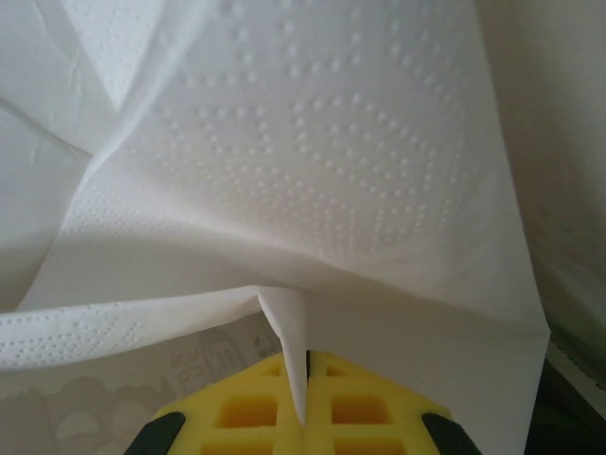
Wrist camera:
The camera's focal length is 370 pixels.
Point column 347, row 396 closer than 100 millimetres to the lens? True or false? true
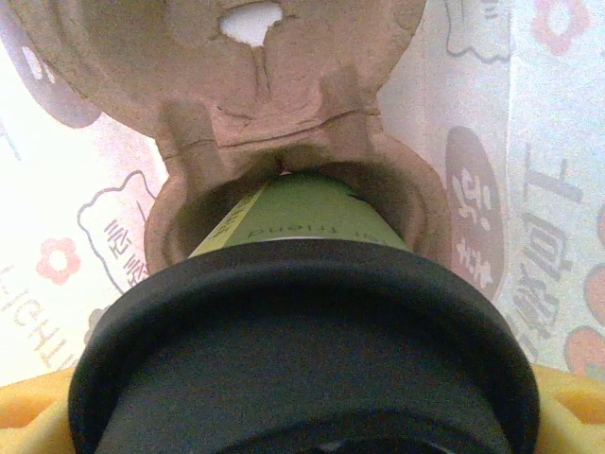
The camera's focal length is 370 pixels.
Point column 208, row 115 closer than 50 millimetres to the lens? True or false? false
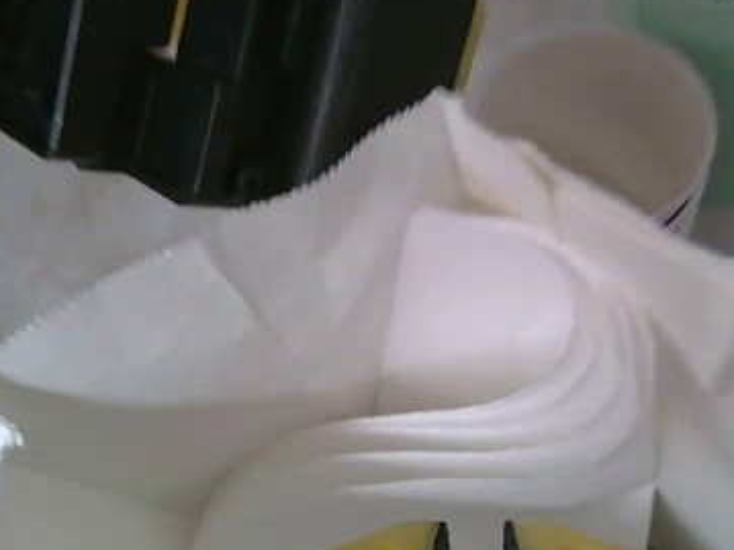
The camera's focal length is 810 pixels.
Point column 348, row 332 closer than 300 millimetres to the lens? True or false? true
